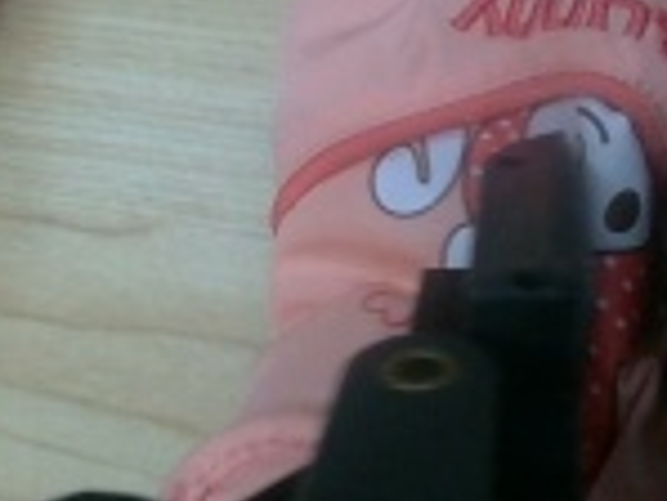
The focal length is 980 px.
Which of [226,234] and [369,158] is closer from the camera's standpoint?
[369,158]

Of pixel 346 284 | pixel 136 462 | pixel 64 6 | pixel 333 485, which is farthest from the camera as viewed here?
pixel 64 6

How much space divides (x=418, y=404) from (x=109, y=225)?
4.11 inches

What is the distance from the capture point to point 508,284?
2.98 inches

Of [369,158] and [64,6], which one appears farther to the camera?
[64,6]

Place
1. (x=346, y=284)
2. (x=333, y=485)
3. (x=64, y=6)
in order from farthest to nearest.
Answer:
(x=64, y=6) > (x=346, y=284) > (x=333, y=485)

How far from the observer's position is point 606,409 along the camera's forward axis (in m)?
0.092

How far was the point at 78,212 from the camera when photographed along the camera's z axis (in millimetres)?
167

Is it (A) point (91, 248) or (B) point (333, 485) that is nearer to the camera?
(B) point (333, 485)

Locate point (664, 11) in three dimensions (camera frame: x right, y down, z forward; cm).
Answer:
(3.9, -2.8, 10.9)

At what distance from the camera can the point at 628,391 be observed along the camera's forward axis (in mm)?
94

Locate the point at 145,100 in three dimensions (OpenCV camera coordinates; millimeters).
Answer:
(-31, -25, 171)

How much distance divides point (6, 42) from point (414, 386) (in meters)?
0.137

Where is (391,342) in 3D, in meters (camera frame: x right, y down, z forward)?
(0.005, 0.007, 0.077)

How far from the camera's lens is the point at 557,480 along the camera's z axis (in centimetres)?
7.7

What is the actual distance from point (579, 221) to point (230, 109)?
9.2cm

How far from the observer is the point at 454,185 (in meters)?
0.110

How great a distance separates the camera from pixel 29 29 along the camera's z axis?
0.602 feet

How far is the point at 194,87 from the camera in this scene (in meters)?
0.169

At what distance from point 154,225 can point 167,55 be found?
3.2cm

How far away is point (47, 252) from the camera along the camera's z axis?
166 mm
